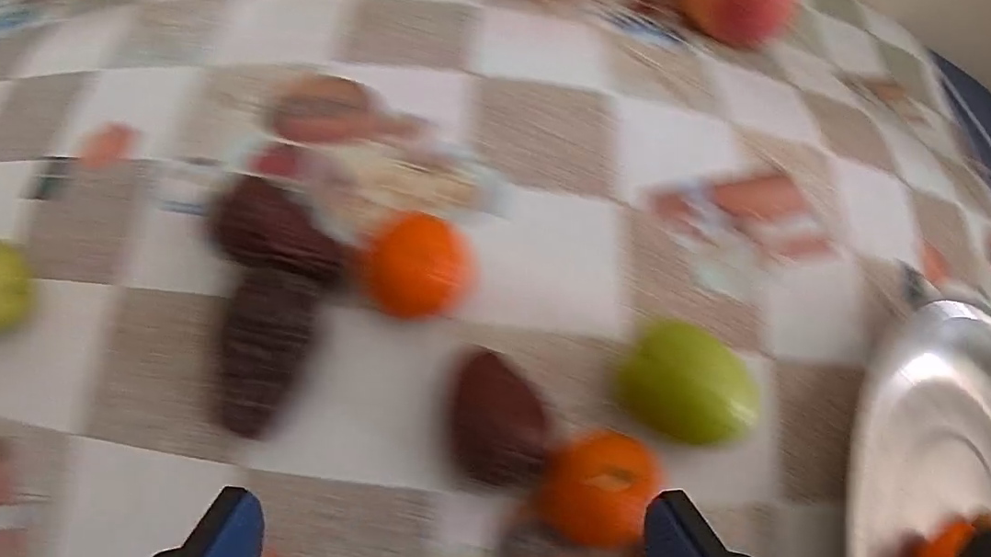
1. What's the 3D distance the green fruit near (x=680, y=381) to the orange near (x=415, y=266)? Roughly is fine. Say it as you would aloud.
Three inches.
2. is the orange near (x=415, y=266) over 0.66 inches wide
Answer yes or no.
Yes.
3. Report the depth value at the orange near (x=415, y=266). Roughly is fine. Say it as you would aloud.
Seven inches.
